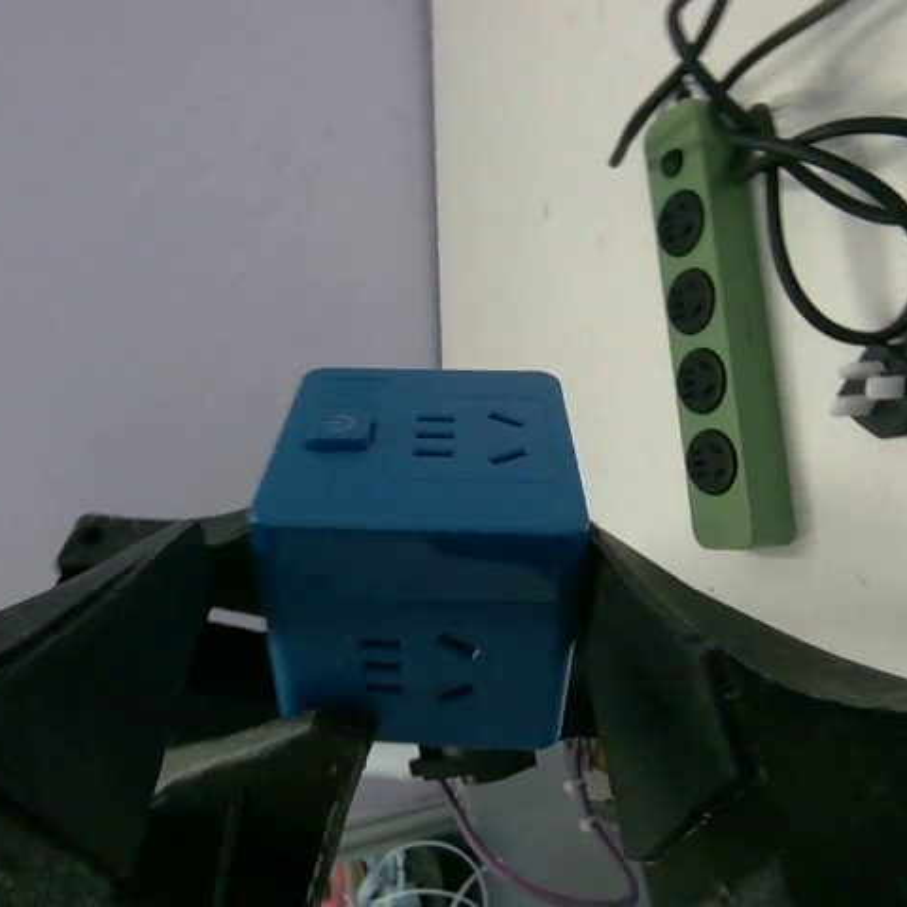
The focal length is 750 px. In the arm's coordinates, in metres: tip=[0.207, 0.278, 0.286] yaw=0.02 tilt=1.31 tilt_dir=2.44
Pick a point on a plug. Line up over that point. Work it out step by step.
Plug: at (894, 392)
Where the gripper would land: right of the picture
Error right in the picture ≈ -0.091 m
Error up in the picture ≈ 0.012 m
Picture right, in the arm's axes = (cos(yaw), sin(yaw)) = (cos(0.02), sin(0.02)) = (1.000, 0.020)
Picture up, in the arm's axes = (-sin(yaw), cos(yaw)) = (-0.020, 1.000)
Move = error right × picture right + error up × picture up = -0.091 × (1.000, 0.020) + 0.012 × (-0.020, 1.000) = (-0.091, 0.010) m
Goal = tip + move = (0.207, 0.278) + (-0.091, 0.010) = (0.116, 0.288) m
Length of the move = √((-0.091)² + 0.010²) = 0.092 m
Lined up already (within 0.02 m)? 0.092 ≥ 0.02, so no
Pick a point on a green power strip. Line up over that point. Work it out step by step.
Green power strip: at (734, 454)
Where the gripper would land: right of the picture
Error right in the picture ≈ -0.169 m
Error up in the picture ≈ -0.028 m
Picture right, in the arm's axes = (cos(yaw), sin(yaw)) = (cos(0.02), sin(0.02)) = (1.000, 0.020)
Picture up, in the arm's axes = (-sin(yaw), cos(yaw)) = (-0.020, 1.000)
Move = error right × picture right + error up × picture up = -0.169 × (1.000, 0.020) + (-0.028) × (-0.020, 1.000) = (-0.168, -0.031) m
Goal = tip + move = (0.207, 0.278) + (-0.168, -0.031) = (0.039, 0.247) m
Length of the move = √((-0.168)² + (-0.031)²) = 0.171 m
Lined up already (within 0.02 m)? 0.171 ≥ 0.02, so no
